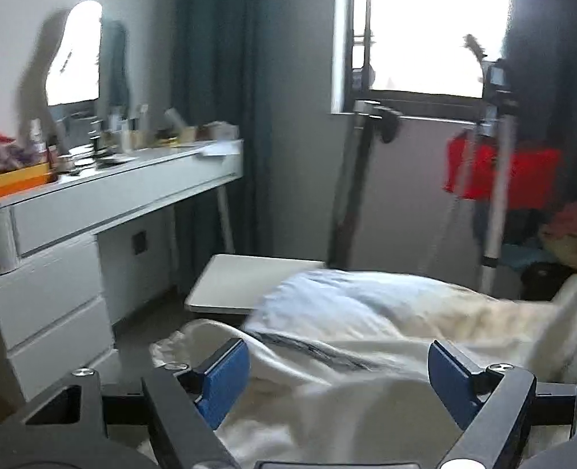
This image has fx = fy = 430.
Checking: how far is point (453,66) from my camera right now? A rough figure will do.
about 1.6 m
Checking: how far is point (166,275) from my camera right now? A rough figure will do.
about 2.0 m
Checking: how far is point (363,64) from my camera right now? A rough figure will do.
about 1.8 m
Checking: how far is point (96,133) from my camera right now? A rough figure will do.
about 1.5 m
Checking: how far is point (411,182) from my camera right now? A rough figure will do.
about 1.7 m
